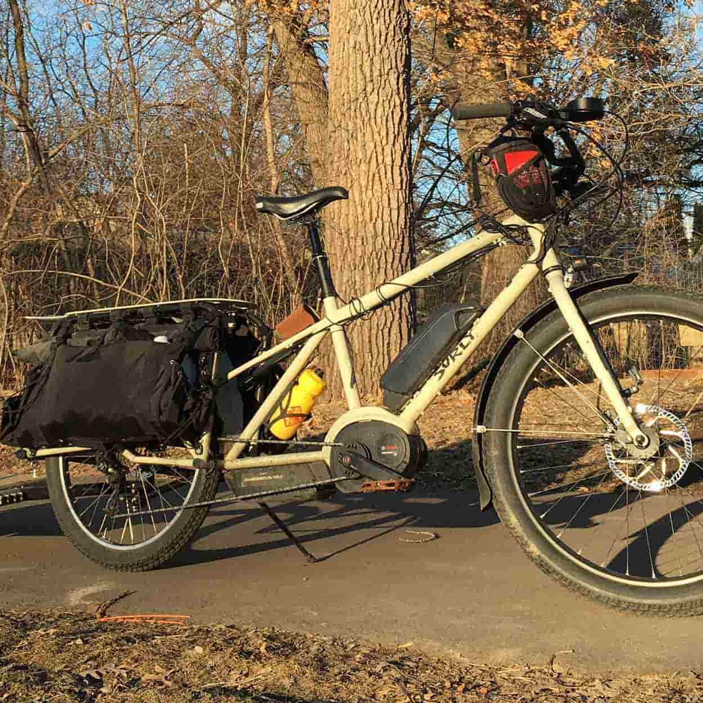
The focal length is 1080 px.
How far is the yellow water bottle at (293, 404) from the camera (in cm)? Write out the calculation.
Endpoints: (321, 373), (274, 438)
Real size ≈ 34.5 cm
Size in the image = √((321 − 274)² + (438 − 373)²) = 80 px
Depth = focal length × real size / size in the image = 1080 × 34.5 / 80 = 465.8 cm
